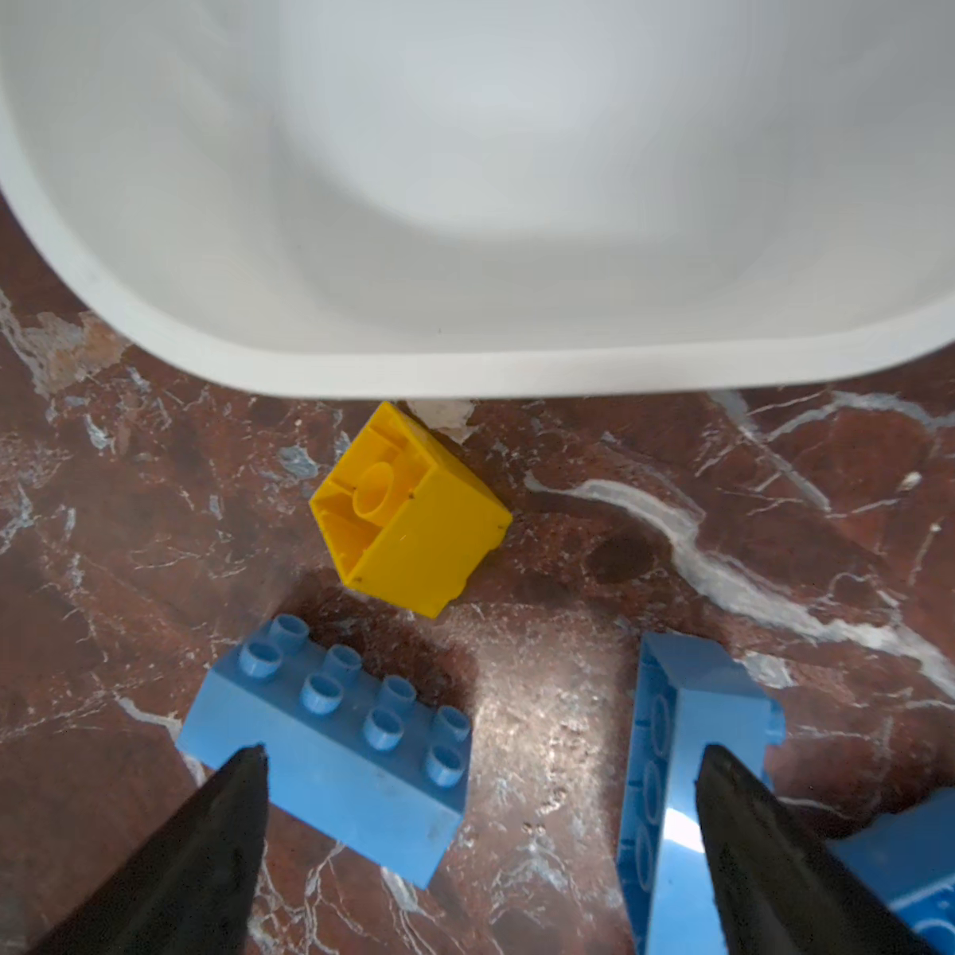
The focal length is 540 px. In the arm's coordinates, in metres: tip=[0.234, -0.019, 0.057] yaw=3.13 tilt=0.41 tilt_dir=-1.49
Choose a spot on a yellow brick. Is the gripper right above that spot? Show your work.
Yellow brick: pixel (413, 522)
Where the gripper would land: (481, 664)
Error right in the image ~ -0.013 m
Error up in the image ~ 0.040 m
Image right, in the arm's axes = (cos(yaw), sin(yaw)) = (cos(3.13), sin(3.13)) = (-1.000, 0.012)
Image up, in the arm's axes = (-sin(yaw), cos(yaw)) = (-0.012, -1.000)
Move = error right * image right + error up * image up = -0.013 * (-1.000, 0.012) + 0.040 * (-0.012, -1.000) = (0.013, -0.040) m
Target = tip + move = (0.234, -0.019) + (0.013, -0.040) = (0.247, -0.059) m
Distance to move = sqrt(0.013**2 + (-0.040)**2) = 0.042 m
Lined up (within 0.02 m)? 0.042 >= 0.02, so no
